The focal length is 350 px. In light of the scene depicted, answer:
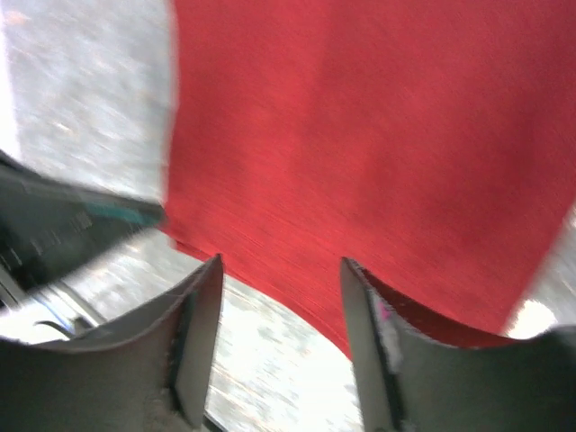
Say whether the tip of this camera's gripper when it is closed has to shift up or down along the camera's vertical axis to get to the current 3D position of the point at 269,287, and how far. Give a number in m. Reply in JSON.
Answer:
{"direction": "down", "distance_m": 0.031}

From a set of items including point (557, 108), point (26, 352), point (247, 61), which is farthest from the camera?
point (247, 61)

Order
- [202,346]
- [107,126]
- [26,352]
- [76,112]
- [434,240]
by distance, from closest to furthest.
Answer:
[26,352], [202,346], [434,240], [107,126], [76,112]

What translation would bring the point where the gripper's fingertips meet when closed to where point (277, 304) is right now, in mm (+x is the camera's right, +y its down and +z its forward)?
(-5, 44, 111)

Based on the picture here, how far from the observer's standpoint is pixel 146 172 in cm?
31.1

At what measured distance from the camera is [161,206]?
0.696 feet

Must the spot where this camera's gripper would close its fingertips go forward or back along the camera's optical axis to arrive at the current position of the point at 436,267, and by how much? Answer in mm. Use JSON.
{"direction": "forward", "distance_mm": 37}

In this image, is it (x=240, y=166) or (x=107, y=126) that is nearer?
(x=240, y=166)

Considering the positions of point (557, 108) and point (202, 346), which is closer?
point (202, 346)

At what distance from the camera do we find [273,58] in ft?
0.687

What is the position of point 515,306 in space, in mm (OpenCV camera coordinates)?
(111, 43, 169)

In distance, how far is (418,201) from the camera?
182 millimetres

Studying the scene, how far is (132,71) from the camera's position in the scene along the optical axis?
0.941 ft

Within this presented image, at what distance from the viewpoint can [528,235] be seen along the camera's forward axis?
0.158 metres

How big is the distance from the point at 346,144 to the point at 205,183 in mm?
121

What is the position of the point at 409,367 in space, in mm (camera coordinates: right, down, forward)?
(24, 30, 69)

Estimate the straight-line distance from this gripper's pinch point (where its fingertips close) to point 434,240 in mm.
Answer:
86

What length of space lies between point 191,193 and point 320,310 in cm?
13.6

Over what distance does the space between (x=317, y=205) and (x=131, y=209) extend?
0.361 feet

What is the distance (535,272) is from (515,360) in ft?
0.483

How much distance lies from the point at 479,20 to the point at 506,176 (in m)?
0.068

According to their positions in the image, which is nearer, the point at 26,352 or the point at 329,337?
the point at 26,352

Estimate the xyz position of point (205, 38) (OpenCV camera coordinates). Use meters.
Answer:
(-0.054, -0.120, 0.234)

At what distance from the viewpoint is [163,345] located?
76 mm

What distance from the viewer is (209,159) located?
0.261 meters

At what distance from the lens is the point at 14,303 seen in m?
0.174

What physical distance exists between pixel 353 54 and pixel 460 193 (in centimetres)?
8.9
